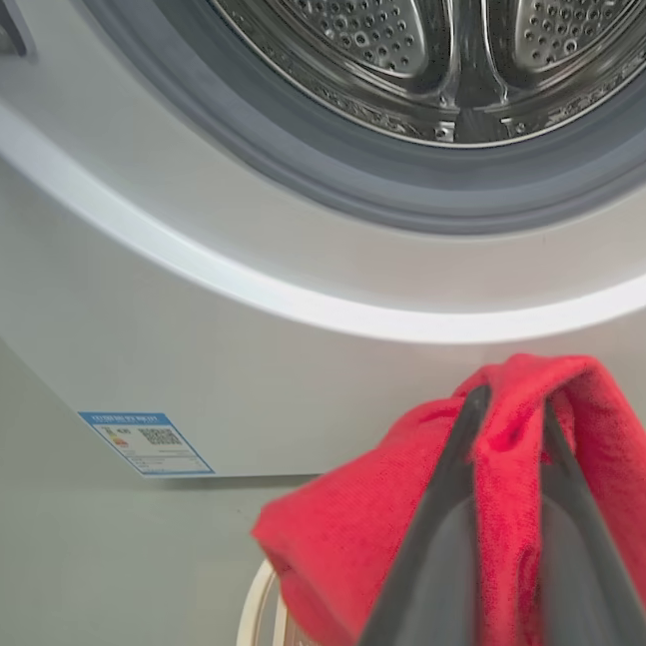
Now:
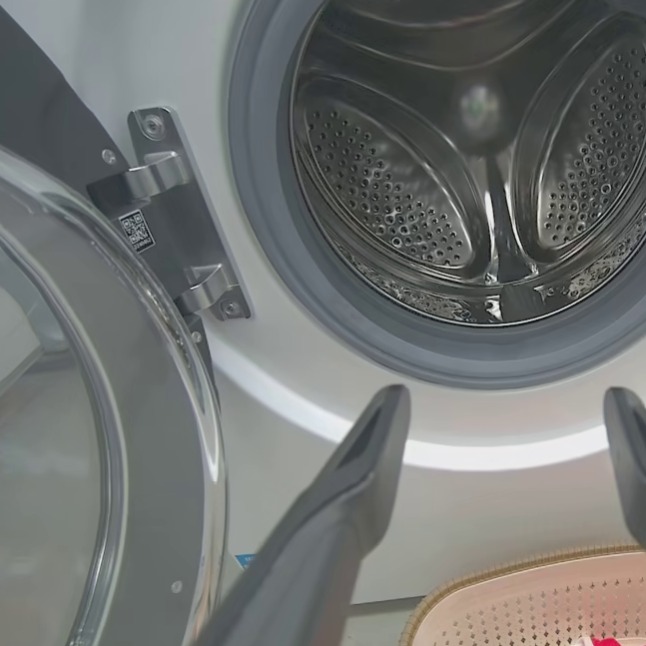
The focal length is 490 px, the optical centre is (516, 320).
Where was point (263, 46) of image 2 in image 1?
out of view
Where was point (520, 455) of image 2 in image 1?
[452, 323]
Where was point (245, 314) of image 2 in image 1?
[16, 47]
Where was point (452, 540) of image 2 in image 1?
[360, 414]
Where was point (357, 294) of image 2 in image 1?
[217, 48]
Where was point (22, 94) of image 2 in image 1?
out of view
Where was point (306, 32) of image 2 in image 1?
out of view
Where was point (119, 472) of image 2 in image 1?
out of view
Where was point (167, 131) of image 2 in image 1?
out of view
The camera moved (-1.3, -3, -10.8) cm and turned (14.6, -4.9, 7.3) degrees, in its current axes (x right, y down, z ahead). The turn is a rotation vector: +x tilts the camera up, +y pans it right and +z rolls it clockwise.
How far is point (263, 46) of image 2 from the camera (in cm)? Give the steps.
Match in image 1: out of view, so can't triangulate
Depth ≈ 25.6 cm
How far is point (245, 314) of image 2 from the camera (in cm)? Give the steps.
Match in image 1: (16, 47)
Lens distortion: too large to triangulate
Depth ≈ 33.8 cm
